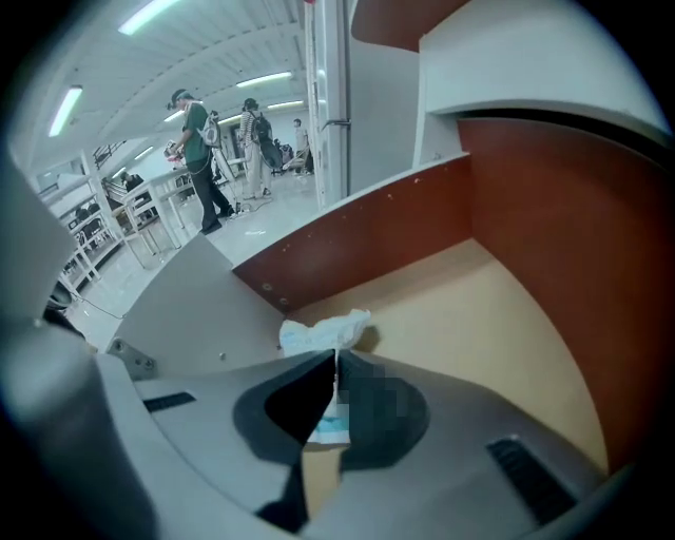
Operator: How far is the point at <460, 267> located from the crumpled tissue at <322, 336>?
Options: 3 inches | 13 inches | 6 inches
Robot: 6 inches
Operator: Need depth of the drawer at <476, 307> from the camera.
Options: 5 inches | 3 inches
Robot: 5 inches
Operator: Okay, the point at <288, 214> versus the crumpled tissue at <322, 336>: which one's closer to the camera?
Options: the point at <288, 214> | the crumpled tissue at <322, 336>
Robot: the crumpled tissue at <322, 336>
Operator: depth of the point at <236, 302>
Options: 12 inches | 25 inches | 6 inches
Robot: 6 inches
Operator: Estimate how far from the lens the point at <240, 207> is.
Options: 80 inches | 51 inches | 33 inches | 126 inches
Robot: 80 inches
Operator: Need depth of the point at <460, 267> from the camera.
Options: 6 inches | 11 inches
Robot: 6 inches
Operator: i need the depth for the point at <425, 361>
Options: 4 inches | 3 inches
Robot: 4 inches
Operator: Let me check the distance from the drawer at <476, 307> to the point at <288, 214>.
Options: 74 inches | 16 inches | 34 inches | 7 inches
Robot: 74 inches
